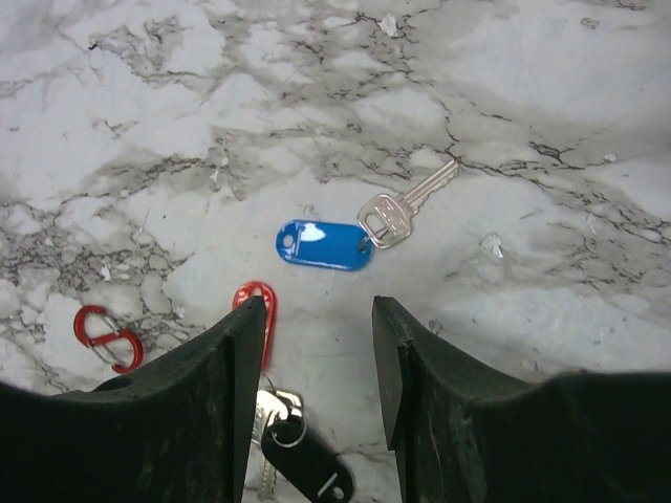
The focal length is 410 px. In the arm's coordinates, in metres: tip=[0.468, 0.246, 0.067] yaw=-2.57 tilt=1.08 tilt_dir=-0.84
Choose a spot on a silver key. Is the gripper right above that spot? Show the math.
Silver key: at (394, 212)
Where the gripper would land: (350, 308)
Gap right in the image: about 0.023 m
Gap up in the image: about 0.045 m
Image right, in the arm's axes = (cos(yaw), sin(yaw)) = (cos(-2.57), sin(-2.57)) = (-0.841, -0.541)
Image up, in the arm's axes = (-sin(yaw), cos(yaw)) = (0.541, -0.841)
Move = gap right * image right + gap up * image up = 0.023 * (-0.841, -0.541) + 0.045 * (0.541, -0.841) = (0.005, -0.050) m
New position = tip + move = (0.468, 0.246) + (0.005, -0.050) = (0.473, 0.196) m
Length of the move = sqrt(0.005^2 + (-0.050)^2) = 0.050 m
Lined up (within 0.02 m)? 0.050 >= 0.02, so no
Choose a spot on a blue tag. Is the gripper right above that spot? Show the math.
Blue tag: at (327, 245)
Where the gripper would land: (350, 308)
Gap right in the image: about -0.010 m
Gap up in the image: about 0.030 m
Image right, in the arm's axes = (cos(yaw), sin(yaw)) = (cos(-2.57), sin(-2.57)) = (-0.841, -0.541)
Image up, in the arm's axes = (-sin(yaw), cos(yaw)) = (0.541, -0.841)
Move = gap right * image right + gap up * image up = -0.010 * (-0.841, -0.541) + 0.030 * (0.541, -0.841) = (0.025, -0.020) m
New position = tip + move = (0.468, 0.246) + (0.025, -0.020) = (0.493, 0.226) m
Length of the move = sqrt(0.025^2 + (-0.020)^2) = 0.032 m
Lined up (within 0.02 m)? 0.032 >= 0.02, so no
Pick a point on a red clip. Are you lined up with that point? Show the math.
Red clip: at (89, 341)
Where the gripper would land: (350, 308)
Gap right in the image: about -0.148 m
Gap up in the image: about -0.016 m
Image right, in the arm's axes = (cos(yaw), sin(yaw)) = (cos(-2.57), sin(-2.57)) = (-0.841, -0.541)
Image up, in the arm's axes = (-sin(yaw), cos(yaw)) = (0.541, -0.841)
Move = gap right * image right + gap up * image up = -0.148 * (-0.841, -0.541) + (-0.016) * (0.541, -0.841) = (0.116, 0.094) m
New position = tip + move = (0.468, 0.246) + (0.116, 0.094) = (0.584, 0.340) m
Length of the move = sqrt(0.116^2 + 0.094^2) = 0.149 m
Lined up (within 0.02 m)? 0.149 >= 0.02, so no
